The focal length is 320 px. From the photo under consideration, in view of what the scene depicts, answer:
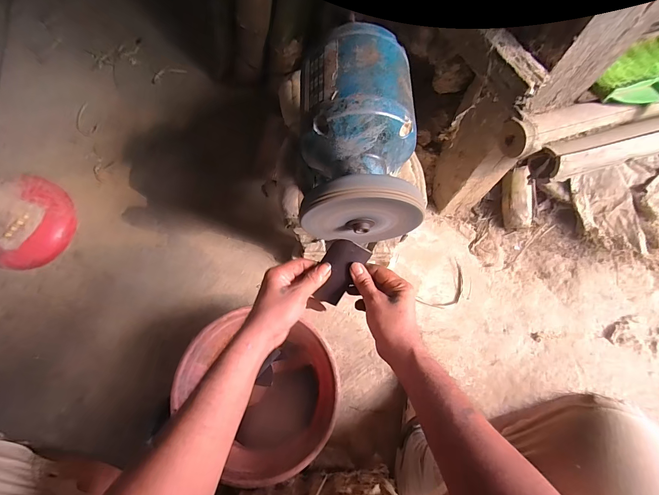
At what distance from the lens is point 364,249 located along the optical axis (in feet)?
1.38

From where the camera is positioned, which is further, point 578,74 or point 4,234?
point 4,234

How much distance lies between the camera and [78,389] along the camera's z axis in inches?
28.03

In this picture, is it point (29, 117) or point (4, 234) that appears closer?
point (4, 234)

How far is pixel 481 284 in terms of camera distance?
833mm

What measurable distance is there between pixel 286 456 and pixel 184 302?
16.09 inches

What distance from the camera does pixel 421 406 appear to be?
33.5 centimetres

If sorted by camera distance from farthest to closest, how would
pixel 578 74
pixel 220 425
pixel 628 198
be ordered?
pixel 628 198, pixel 578 74, pixel 220 425

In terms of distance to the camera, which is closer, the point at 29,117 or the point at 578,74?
the point at 578,74

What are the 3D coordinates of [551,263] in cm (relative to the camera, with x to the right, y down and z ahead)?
(59.2, 4.3, 85.9)

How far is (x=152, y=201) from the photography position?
2.719 ft

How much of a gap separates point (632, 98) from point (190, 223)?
90.6 cm

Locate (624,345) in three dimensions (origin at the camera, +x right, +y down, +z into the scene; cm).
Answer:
(73.5, 24.4, 80.2)

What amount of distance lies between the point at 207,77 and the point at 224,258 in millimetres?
523

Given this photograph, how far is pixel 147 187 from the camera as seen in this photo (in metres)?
0.83

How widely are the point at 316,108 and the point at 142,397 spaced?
27.85 inches

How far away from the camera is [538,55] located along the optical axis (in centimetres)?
42.9

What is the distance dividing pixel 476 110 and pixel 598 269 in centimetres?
58.9

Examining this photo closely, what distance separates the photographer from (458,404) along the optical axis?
314mm

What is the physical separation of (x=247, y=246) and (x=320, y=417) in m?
0.42

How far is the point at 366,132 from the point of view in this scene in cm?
35.6

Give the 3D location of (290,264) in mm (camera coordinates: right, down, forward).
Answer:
(-52, 22, 421)

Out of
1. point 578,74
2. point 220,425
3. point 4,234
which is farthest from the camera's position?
point 4,234
